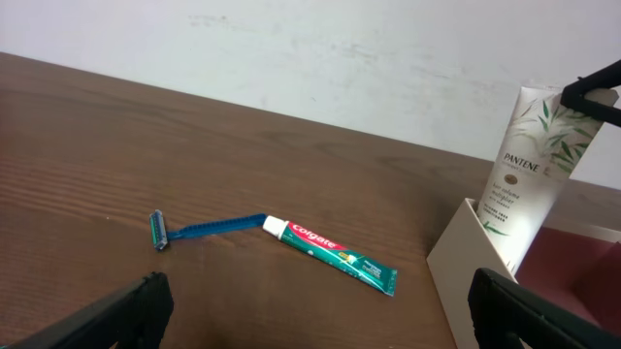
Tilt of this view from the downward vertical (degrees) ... 58°
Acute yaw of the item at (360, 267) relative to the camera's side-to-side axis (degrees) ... 17°
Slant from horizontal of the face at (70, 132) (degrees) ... 0°
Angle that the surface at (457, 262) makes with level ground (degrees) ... 89°
